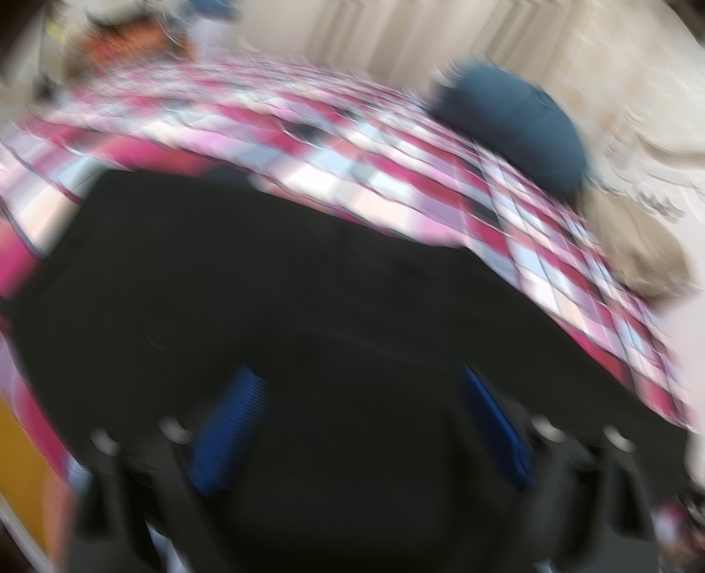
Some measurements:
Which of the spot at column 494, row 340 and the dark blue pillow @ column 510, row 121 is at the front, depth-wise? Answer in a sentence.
From the camera's viewpoint, the closer of the spot at column 494, row 340 and the dark blue pillow @ column 510, row 121 is the spot at column 494, row 340.
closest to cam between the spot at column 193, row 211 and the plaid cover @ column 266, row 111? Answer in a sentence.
Depth-wise, of the spot at column 193, row 211 and the plaid cover @ column 266, row 111, the nearer is the spot at column 193, row 211.
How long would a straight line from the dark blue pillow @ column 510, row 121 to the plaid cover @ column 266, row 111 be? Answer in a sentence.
The real-world distance between the dark blue pillow @ column 510, row 121 and the plaid cover @ column 266, row 111 is approximately 63.5 centimetres.
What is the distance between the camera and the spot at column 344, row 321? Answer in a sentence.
The depth of the spot at column 344, row 321 is 14.8 centimetres.
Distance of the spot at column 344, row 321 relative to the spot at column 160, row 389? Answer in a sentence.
Between the spot at column 160, row 389 and the spot at column 344, row 321, the distance is 9.8 centimetres.
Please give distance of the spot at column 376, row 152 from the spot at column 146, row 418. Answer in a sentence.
The distance from the spot at column 376, row 152 to the spot at column 146, row 418 is 39.4 centimetres.
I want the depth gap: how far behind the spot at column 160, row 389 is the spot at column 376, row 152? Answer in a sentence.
Seen from the camera, the spot at column 376, row 152 lies further off than the spot at column 160, row 389 by about 27.4 centimetres.
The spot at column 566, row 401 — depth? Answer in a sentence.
The spot at column 566, row 401 has a depth from the camera of 15.3 centimetres.
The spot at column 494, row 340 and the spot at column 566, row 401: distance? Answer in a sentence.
The 3D distance between the spot at column 494, row 340 and the spot at column 566, row 401 comes to 8.4 centimetres.
